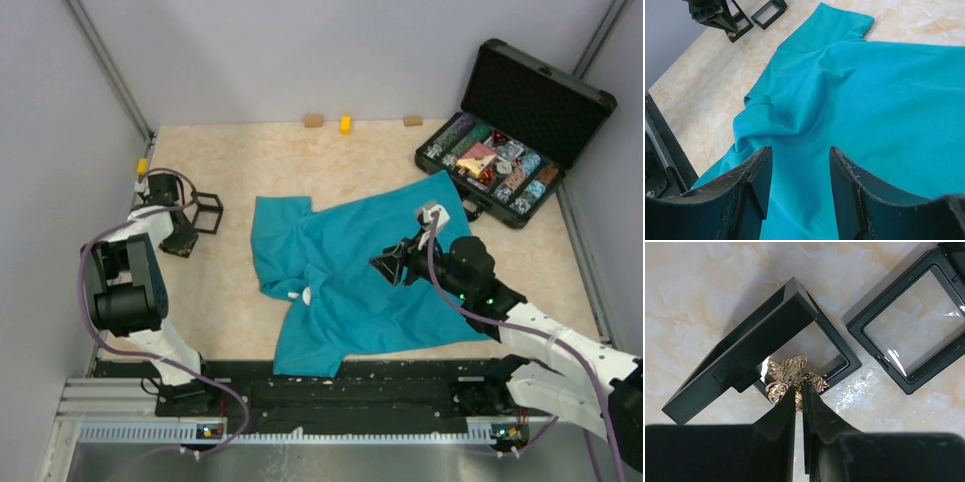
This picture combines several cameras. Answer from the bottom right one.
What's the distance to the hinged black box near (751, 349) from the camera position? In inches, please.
2.9 inches

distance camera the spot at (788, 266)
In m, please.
0.136 meters

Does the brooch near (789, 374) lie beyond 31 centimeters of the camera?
no

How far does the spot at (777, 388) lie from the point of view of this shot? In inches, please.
5.9 inches

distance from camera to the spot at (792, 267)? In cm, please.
13.6 centimeters

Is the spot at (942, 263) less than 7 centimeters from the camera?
no

